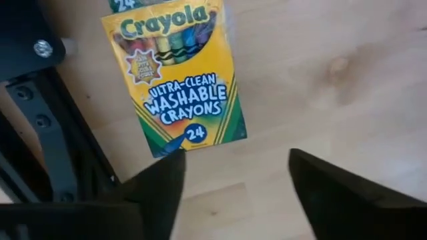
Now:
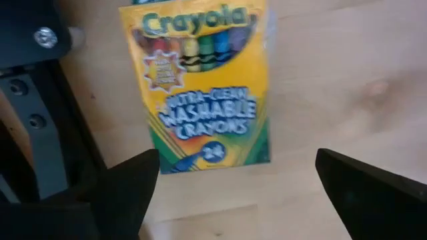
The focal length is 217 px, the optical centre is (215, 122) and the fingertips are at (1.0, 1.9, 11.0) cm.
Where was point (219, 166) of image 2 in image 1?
[202, 145]
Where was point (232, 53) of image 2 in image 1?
[199, 45]
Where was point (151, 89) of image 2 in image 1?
[135, 83]
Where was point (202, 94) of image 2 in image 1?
[179, 83]
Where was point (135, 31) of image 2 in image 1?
[115, 36]
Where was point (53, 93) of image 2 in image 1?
[53, 95]
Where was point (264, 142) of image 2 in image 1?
[238, 120]
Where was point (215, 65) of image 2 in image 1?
[186, 57]
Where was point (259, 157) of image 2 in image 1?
[236, 134]
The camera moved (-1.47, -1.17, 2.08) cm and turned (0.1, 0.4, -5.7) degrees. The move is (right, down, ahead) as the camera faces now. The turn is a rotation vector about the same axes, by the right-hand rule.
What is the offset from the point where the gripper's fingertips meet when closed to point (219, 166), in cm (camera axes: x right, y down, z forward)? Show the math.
Same point in image 1: (202, 145)
Lens distortion: small
With the camera's turn undone = (202, 145) rotated by (-0.1, -0.4, 5.7) degrees = (198, 144)
Shift in y = 144 - 166 = -22 px
Pixels from centre = 144 - 122 = 22 px
Depth = (focal length · move down - pixels from centre · move ahead) / shift = (217 · (-1.17) - 22 · 2.08) / (-22) = (-253.89 - 45.76) / (-22) = -299.65 / (-22) = 13.6 cm
Right of the camera = (x - centre x) · depth / focal length = (219 - 215) · 13.6 / 217 = 0.3 cm
Down from the camera = (y - centre y) · depth / focal length = (166 - 122) · 13.6 / 217 = 2.8 cm
Offset = (right, down, depth) - fingertips = (0.3, 2.8, 13.6) - (1.0, 1.9, 11.0) = (-0.7, 0.9, 2.6) cm
Between the fingers? no
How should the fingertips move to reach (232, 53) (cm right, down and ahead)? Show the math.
Same point in image 1: (199, 45)
Lens distortion: small
With the camera's turn undone = (199, 45) rotated by (-0.1, -0.4, 5.7) degrees = (205, 44)
Shift in x = 205 - 232 = -27 px
Pixels from centre = 205 - 215 = -10 px
Depth = (focal length · move right - pixels from centre · move ahead) / shift = (217 · (-1.47) - (-10) · 2.08) / (-27) = (-318.99 - (-20.8)) / (-27) = -298.19 / (-27) = 11.0 cm
Right of the camera = (x - centre x) · depth / focal length = (232 - 215) · 11.0 / 217 = 0.9 cm
Down from the camera = (y - centre y) · depth / focal length = (53 - 122) · 11.0 / 217 = -3.5 cm
Offset = (right, down, depth) - fingertips = (0.9, -3.5, 11.0) - (1.0, 1.9, 11.0) = (-0.1, -5.4, 0.0) cm
Between the fingers? no
